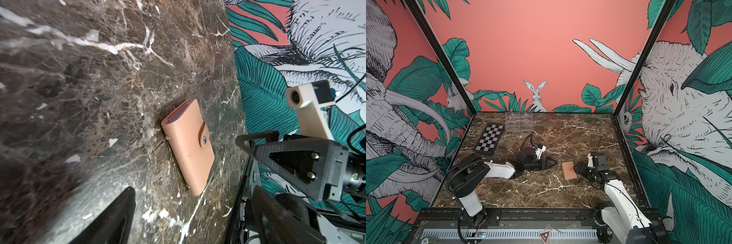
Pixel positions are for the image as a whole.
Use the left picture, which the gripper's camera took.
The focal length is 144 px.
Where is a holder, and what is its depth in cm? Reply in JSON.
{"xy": [189, 147], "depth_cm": 18.0}
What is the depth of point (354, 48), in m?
0.41
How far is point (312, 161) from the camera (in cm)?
16.9
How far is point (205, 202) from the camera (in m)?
0.24
